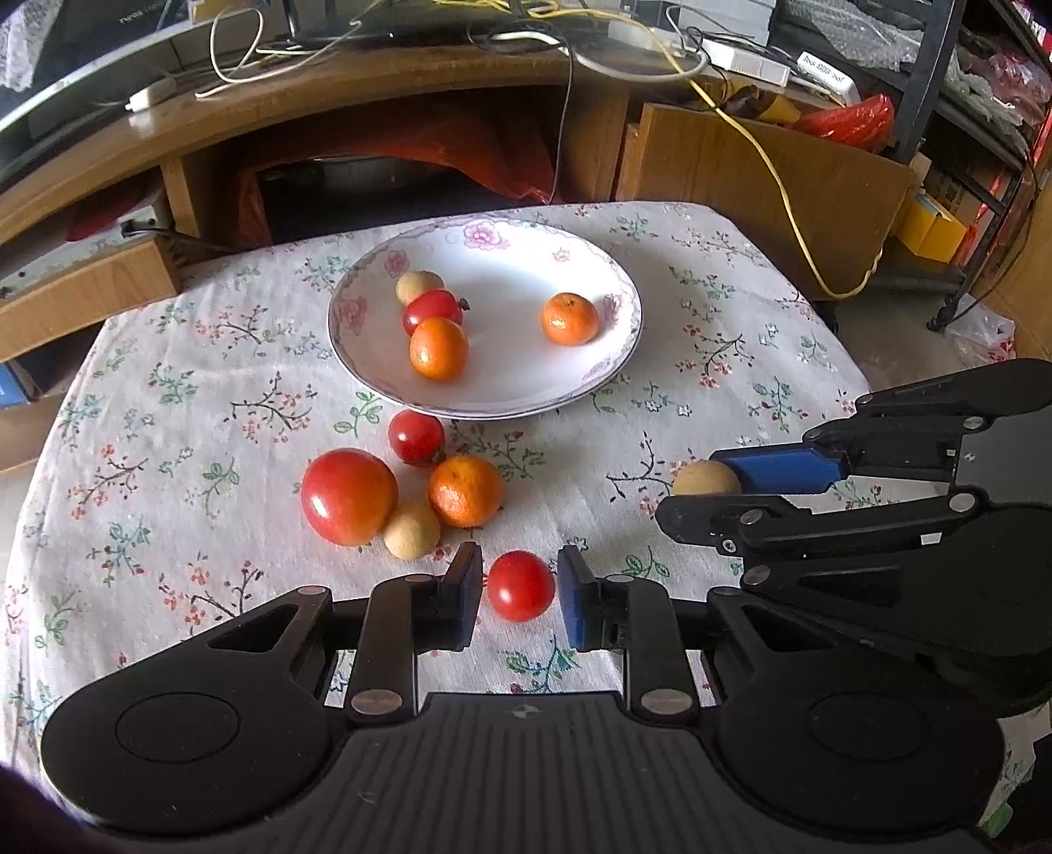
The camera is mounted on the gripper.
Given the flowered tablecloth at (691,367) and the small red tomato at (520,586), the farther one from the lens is the flowered tablecloth.
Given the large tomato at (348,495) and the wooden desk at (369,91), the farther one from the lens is the wooden desk.
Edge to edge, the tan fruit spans 26 mm.
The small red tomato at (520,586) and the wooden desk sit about 352 mm from each other.
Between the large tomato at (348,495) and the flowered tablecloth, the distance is 215 mm.
